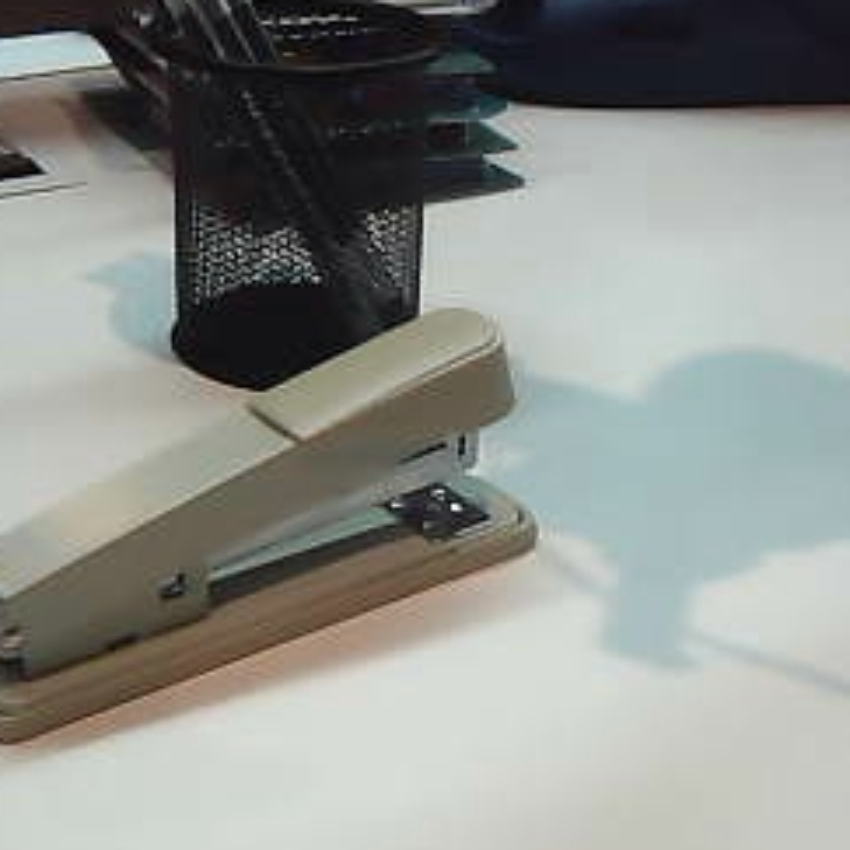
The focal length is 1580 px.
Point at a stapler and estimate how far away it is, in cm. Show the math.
Pixel: (330, 501)
Edges: (192, 436), (271, 646)
Size in the image = √((271 − 192)² + (646 − 436)²) = 224 px
True size ≈ 5.3 cm
Depth = focal length × true size / size in the image = 1580 × 5.3 / 224 = 37.4 cm
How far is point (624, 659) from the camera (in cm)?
38.2
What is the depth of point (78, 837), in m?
0.327
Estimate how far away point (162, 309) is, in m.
0.552
